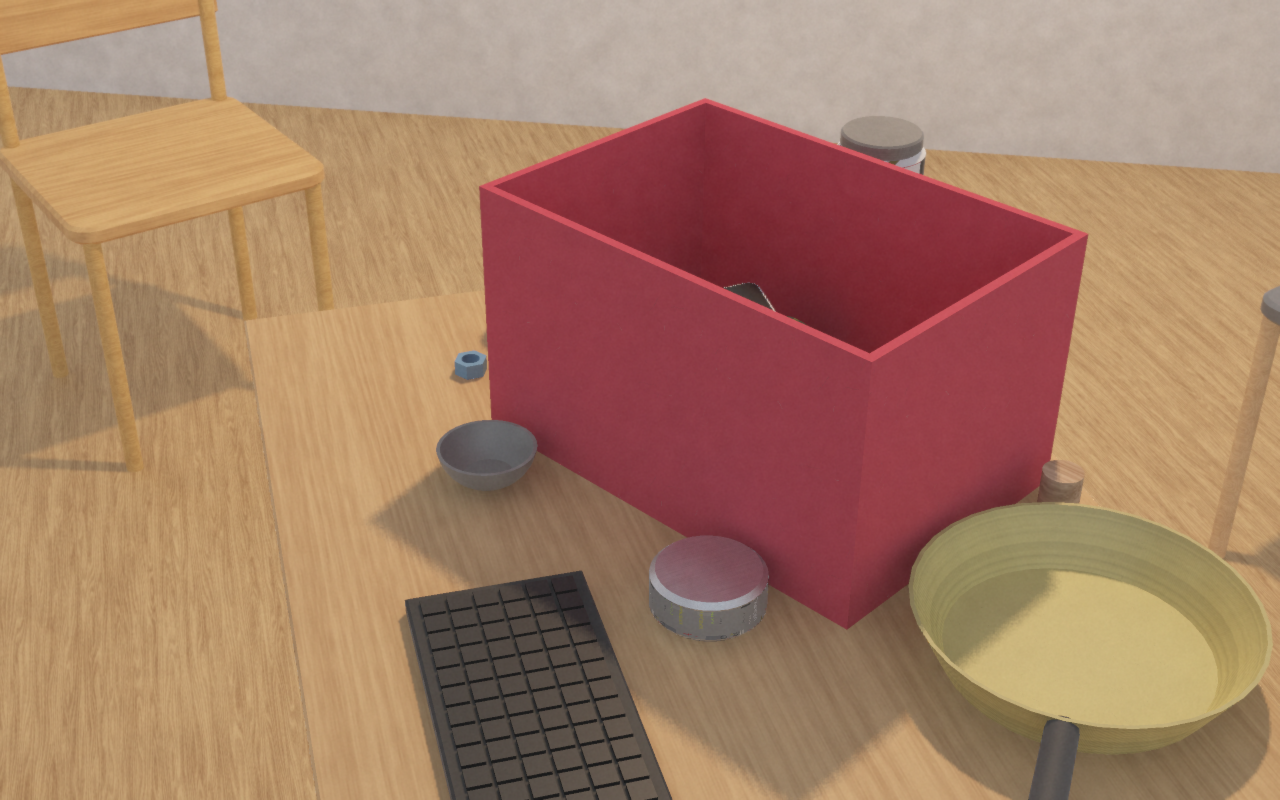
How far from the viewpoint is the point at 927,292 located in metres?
1.304

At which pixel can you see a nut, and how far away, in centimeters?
[470, 365], 142.4 centimeters

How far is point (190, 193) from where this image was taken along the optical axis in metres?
2.620

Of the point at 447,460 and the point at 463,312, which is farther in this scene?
the point at 463,312

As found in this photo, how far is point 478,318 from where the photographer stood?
60.00 inches

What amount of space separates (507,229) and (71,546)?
1.597 metres

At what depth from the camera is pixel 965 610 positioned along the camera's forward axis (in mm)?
1155

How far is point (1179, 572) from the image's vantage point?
1.160m

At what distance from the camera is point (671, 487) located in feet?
4.014

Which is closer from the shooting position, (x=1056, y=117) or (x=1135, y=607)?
(x=1135, y=607)

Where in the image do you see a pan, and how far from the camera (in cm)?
(1087, 629), 113.8 cm

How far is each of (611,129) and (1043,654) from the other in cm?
306.8

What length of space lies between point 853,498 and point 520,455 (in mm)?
327

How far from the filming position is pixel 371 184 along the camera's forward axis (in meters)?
3.756

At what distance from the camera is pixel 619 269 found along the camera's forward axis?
1168 millimetres

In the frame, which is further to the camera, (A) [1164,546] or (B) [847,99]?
(B) [847,99]

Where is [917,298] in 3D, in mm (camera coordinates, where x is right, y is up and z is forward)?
(226, 83, 1314)

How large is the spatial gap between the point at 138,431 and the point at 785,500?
1990 millimetres

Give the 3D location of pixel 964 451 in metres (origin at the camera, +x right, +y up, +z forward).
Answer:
(0.235, -0.037, 1.171)
